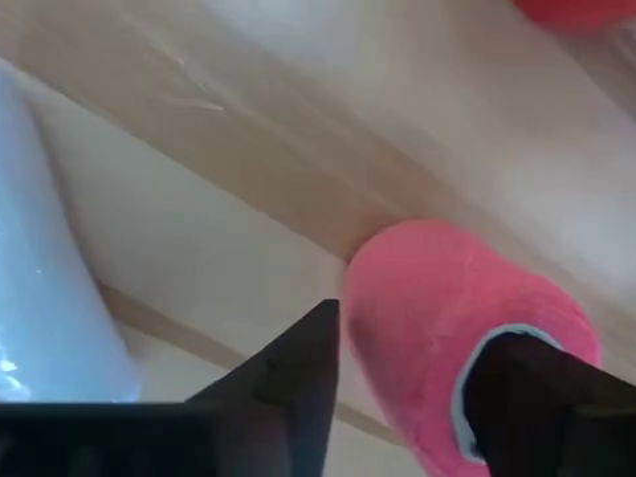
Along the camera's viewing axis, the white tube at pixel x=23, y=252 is 3.7 inches out.
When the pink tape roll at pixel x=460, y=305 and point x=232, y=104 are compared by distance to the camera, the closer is the pink tape roll at pixel x=460, y=305.
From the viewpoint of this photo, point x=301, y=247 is 5.0 inches away.
